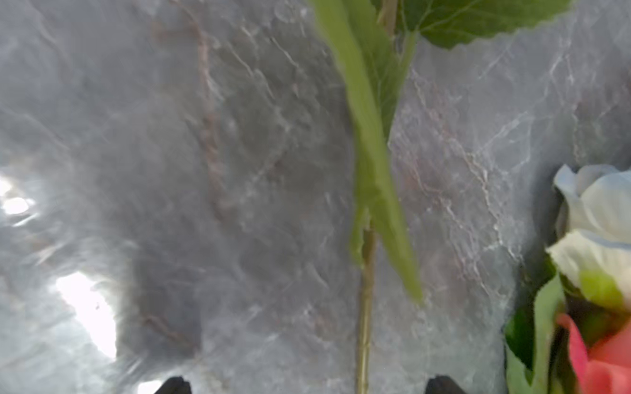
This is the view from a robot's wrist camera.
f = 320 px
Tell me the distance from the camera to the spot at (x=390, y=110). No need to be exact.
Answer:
~111 mm
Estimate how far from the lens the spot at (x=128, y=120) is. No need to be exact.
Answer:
~89 mm
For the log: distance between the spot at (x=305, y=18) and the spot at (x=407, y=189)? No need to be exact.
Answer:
~65 mm
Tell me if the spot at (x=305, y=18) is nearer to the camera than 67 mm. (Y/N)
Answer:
N
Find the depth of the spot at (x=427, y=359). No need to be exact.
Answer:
~137 mm
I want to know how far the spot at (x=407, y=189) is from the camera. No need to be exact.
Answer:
~121 mm
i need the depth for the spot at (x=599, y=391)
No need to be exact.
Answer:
~121 mm
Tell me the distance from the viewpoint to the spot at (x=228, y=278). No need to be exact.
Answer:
~104 mm
